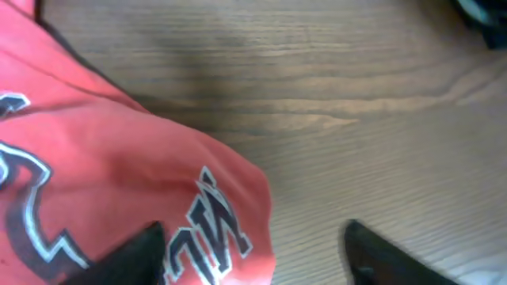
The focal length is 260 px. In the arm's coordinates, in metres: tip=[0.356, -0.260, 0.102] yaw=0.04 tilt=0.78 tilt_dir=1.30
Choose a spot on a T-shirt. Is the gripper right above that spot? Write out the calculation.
T-shirt: pixel (109, 169)
Spot straight below the gripper: (211, 224)
Gap right in the picture ~ -0.070 m
Gap up in the picture ~ 0.034 m
Picture right, in the arm's axes = (cos(yaw), sin(yaw)) = (cos(0.04), sin(0.04)) = (0.999, 0.040)
Picture up, in the arm's axes = (-sin(yaw), cos(yaw)) = (-0.040, 0.999)
Move = gap right * picture right + gap up * picture up = -0.070 * (0.999, 0.040) + 0.034 * (-0.040, 0.999) = (-0.071, 0.031) m
New position = tip + move = (0.356, -0.260) + (-0.071, 0.031) = (0.285, -0.229) m
Length of the move = sqrt((-0.071)**2 + 0.031**2) = 0.077 m
Lined up (within 0.02 m)? 0.077 >= 0.02, so no
